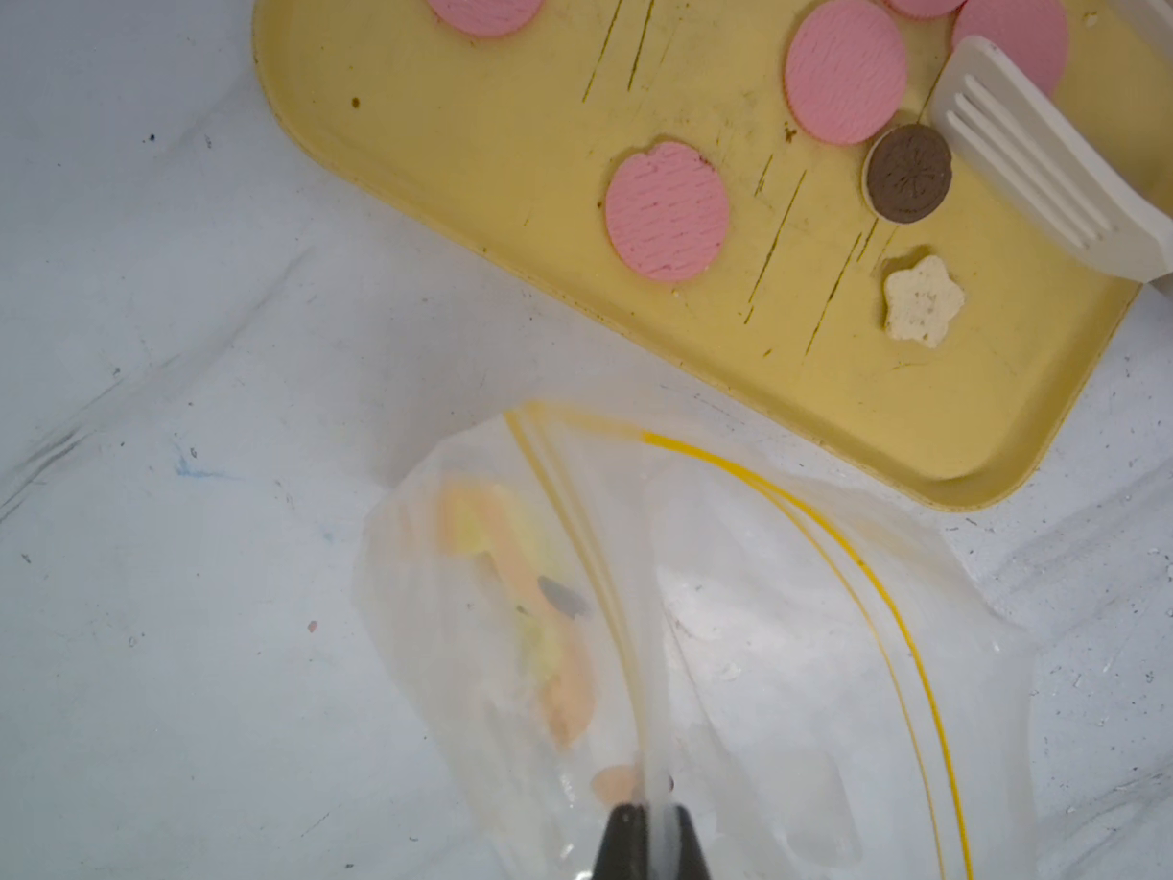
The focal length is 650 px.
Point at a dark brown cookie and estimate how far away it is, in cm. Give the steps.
Location: (909, 156)
Edge pixels: (863, 174), (950, 174)
Span in pixels = 950 - 863 = 87 px
Real span ≈ 3.2 cm
Distance from the camera = focal length * real span / span in pixels = 650 * 3.2 / 87 = 23.9 cm
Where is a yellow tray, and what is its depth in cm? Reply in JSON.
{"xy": [487, 132], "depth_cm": 21.1}
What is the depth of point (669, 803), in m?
0.089
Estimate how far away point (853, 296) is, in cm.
23.8
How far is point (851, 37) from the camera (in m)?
0.215
